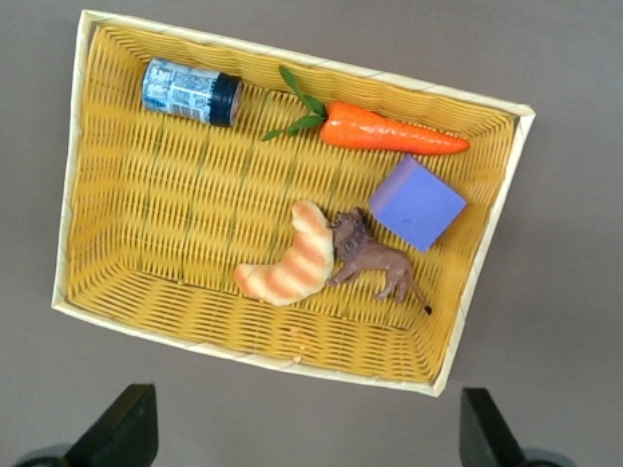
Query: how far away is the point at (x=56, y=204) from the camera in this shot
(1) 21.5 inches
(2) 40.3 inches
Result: 1
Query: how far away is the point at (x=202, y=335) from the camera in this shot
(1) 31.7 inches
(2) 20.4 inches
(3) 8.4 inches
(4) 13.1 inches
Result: 2
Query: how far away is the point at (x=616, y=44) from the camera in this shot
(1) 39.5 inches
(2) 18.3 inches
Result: 2
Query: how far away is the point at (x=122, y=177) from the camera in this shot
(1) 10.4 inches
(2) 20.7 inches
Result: 2
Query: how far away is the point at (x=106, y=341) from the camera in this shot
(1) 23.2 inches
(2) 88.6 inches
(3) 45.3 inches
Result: 1
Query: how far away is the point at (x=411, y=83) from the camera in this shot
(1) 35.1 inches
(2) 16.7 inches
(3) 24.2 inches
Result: 2
